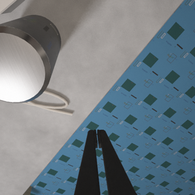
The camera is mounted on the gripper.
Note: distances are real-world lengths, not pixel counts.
I'd like to know the distance between pixel <3, 58> and pixel <145, 112>.
125.2 centimeters

What's nearer the camera in this picture, the can @ <15, 58> or pixel <119, 37>?
the can @ <15, 58>

Please verify whether the lens is less than 200 centimeters from pixel <145, 112>.
yes

With pixel <68, 49> as zero, what's the depth of pixel <125, 72>?
87.2 centimeters

Find the real distance, not the image one, between the can @ <15, 58> and pixel <87, 119>.
116.1 centimeters

What is the distance between the camera and pixel <3, 58>?
12.7 centimeters

